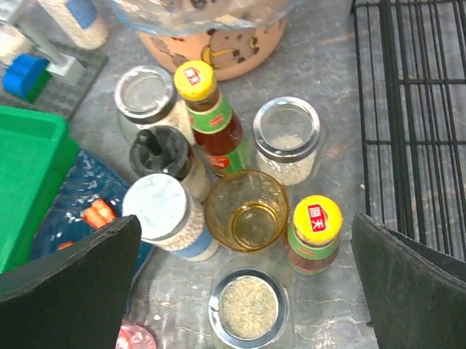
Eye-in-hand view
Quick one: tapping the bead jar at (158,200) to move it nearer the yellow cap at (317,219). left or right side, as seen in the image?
Left
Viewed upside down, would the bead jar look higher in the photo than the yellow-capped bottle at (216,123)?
Yes
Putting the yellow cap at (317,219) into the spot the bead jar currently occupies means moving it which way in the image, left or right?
Left
